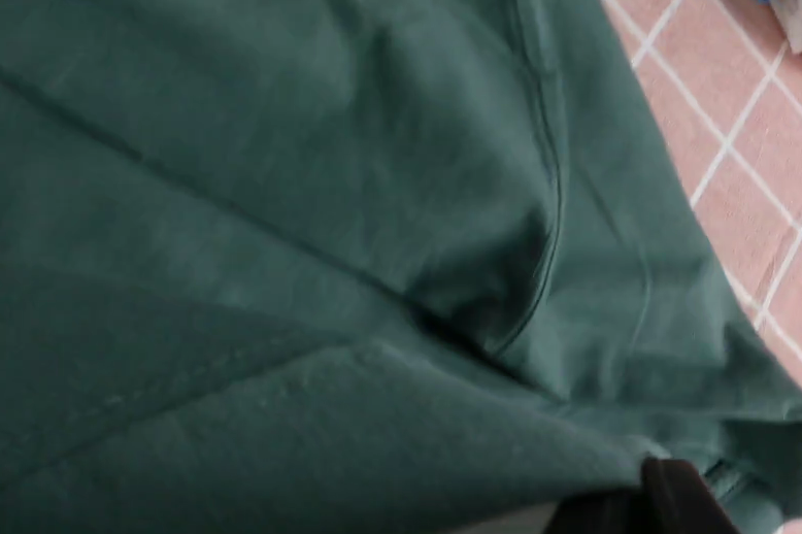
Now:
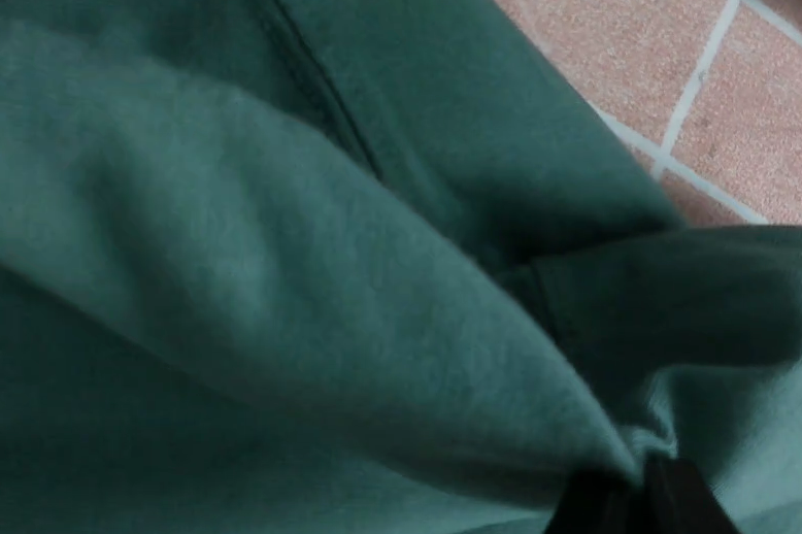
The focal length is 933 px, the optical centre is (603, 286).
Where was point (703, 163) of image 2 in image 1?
[668, 51]
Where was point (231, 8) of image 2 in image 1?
out of view
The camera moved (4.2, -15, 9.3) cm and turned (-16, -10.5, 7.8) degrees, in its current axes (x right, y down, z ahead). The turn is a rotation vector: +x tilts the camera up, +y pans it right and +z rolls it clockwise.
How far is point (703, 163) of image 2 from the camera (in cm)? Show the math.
Same point in image 1: (668, 51)
Lens distortion: small
Corrected for the turn = (668, 51) rotated by (16, 10.5, -7.8) degrees = (806, -289)
Parallax in y = -289 − 163 = -452 px
Pixels from centre = -289 − 286 = -575 px
Depth = (focal length × move down − pixels from centre × move ahead) / parallax = (933 × (-15) − (-575) × 9.3) / (-452) = (-13995 − (-5347.5)) / (-452) = -8647.5 / (-452) = 19.1 cm
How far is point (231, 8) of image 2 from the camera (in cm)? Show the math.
Same point in image 1: out of view, so can't triangulate
Depth ≈ 15.0 cm
